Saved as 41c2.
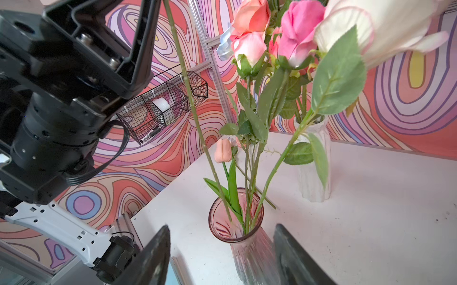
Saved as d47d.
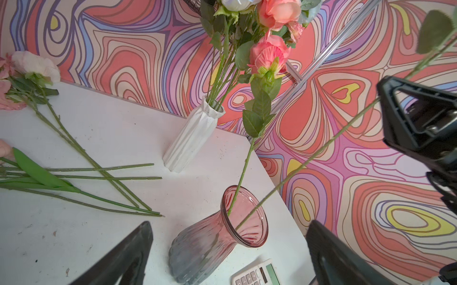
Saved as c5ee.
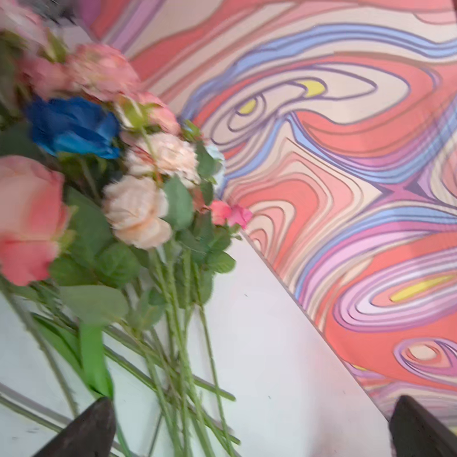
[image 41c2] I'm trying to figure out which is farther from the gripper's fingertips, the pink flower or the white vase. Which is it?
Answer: white vase
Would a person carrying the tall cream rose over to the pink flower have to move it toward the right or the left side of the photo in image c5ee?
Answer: left
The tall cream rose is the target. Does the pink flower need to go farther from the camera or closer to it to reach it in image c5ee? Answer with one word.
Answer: farther
